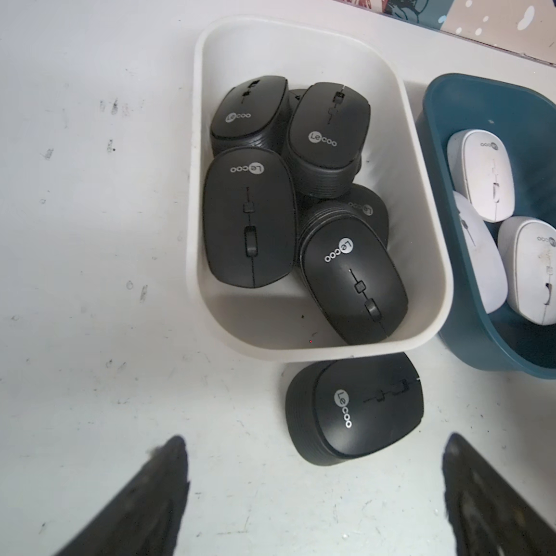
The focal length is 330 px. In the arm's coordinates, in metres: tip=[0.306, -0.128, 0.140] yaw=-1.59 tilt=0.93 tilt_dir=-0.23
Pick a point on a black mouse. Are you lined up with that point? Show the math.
Black mouse: at (355, 403)
Spot straight below the gripper: (258, 435)
Gap right in the image: about 0.055 m
Gap up in the image: about 0.017 m
Image right, in the arm's axes = (cos(yaw), sin(yaw)) = (cos(-1.59), sin(-1.59)) = (-0.019, -1.000)
Image up, in the arm's axes = (-sin(yaw), cos(yaw)) = (1.000, -0.019)
Move = gap right * image right + gap up * image up = 0.055 * (-0.019, -1.000) + 0.017 * (1.000, -0.019) = (0.016, -0.055) m
Goal = tip + move = (0.306, -0.128) + (0.016, -0.055) = (0.322, -0.183) m
Length of the move = sqrt(0.016^2 + (-0.055)^2) = 0.057 m
Lined up (within 0.02 m)? 0.057 >= 0.02, so no
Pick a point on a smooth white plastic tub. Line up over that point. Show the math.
Smooth white plastic tub: at (327, 58)
Spot straight below the gripper: (258, 435)
Gap right in the image: about 0.034 m
Gap up in the image: about 0.279 m
Image right, in the arm's axes = (cos(yaw), sin(yaw)) = (cos(-1.59), sin(-1.59)) = (-0.019, -1.000)
Image up, in the arm's axes = (-sin(yaw), cos(yaw)) = (1.000, -0.019)
Move = gap right * image right + gap up * image up = 0.034 * (-0.019, -1.000) + 0.279 * (1.000, -0.019) = (0.278, -0.039) m
Goal = tip + move = (0.306, -0.128) + (0.278, -0.039) = (0.584, -0.167) m
Length of the move = sqrt(0.278^2 + (-0.039)^2) = 0.281 m
Lined up to begin with (within 0.02 m)? 0.281 >= 0.02, so no
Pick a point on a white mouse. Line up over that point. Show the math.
White mouse: at (477, 156)
Spot straight below the gripper: (258, 435)
Gap right in the image: about 0.189 m
Gap up in the image: about 0.224 m
Image right, in the arm's axes = (cos(yaw), sin(yaw)) = (cos(-1.59), sin(-1.59)) = (-0.019, -1.000)
Image up, in the arm's axes = (-sin(yaw), cos(yaw)) = (1.000, -0.019)
Move = gap right * image right + gap up * image up = 0.189 * (-0.019, -1.000) + 0.224 * (1.000, -0.019) = (0.220, -0.193) m
Goal = tip + move = (0.306, -0.128) + (0.220, -0.193) = (0.526, -0.321) m
Length of the move = sqrt(0.220^2 + (-0.193)^2) = 0.293 m
Lined up to begin with (within 0.02 m)? 0.293 >= 0.02, so no
